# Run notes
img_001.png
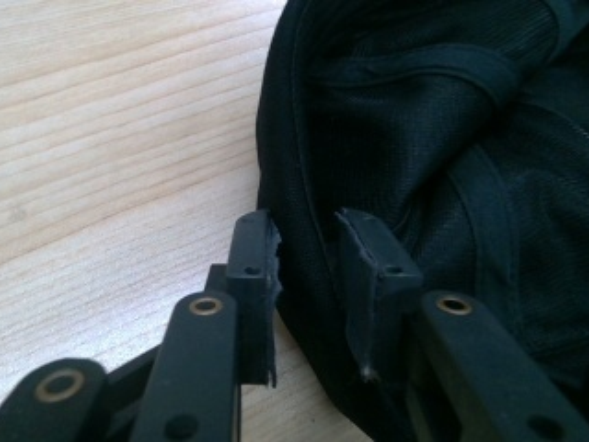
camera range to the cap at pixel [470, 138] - 5 inches
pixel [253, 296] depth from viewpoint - 3 inches
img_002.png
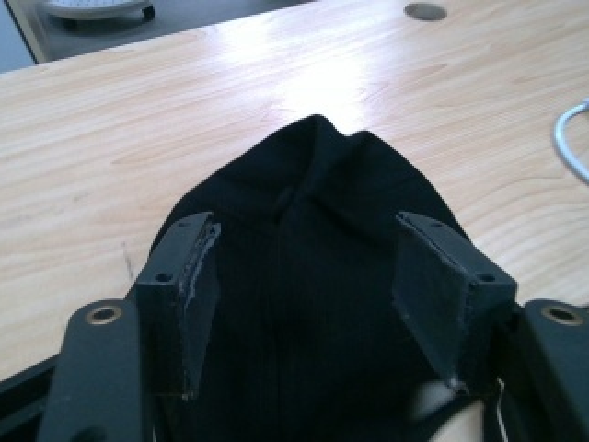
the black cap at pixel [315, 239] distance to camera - 10 inches
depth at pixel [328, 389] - 8 inches
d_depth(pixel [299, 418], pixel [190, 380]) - 5 inches
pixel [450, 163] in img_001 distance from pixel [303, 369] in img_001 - 3 inches
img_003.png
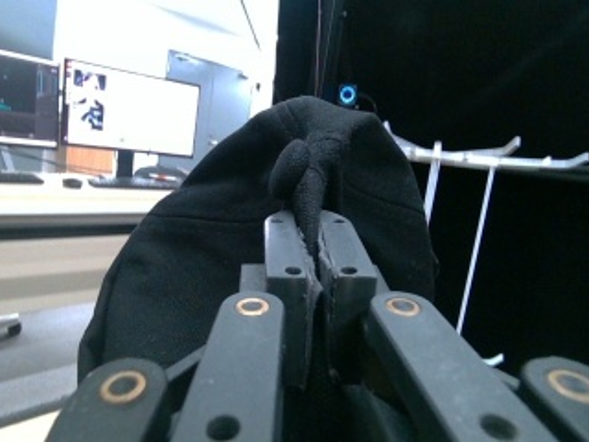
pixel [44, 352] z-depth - 60 inches
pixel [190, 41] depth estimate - 167 inches
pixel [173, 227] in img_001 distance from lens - 5 inches
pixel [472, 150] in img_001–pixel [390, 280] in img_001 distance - 3 inches
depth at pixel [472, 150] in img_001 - 5 inches
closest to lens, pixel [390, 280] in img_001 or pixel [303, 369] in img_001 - pixel [390, 280] in img_001
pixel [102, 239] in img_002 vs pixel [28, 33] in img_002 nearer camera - pixel [102, 239] in img_002
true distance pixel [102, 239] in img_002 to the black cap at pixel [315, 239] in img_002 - 5 inches
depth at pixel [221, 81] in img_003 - 188 inches
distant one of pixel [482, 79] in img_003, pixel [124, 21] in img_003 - pixel [124, 21] in img_003
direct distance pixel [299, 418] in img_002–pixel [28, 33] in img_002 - 51 inches
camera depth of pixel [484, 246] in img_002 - 10 inches
